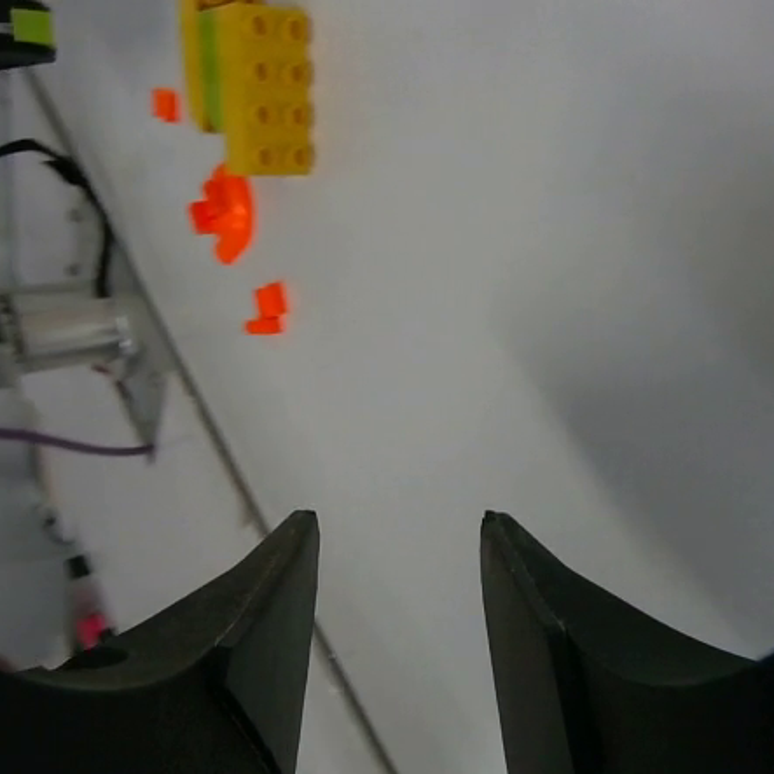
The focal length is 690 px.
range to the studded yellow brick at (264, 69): 272 millimetres
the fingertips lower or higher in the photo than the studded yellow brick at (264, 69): lower
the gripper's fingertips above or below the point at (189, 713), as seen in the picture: above
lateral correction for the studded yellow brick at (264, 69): left
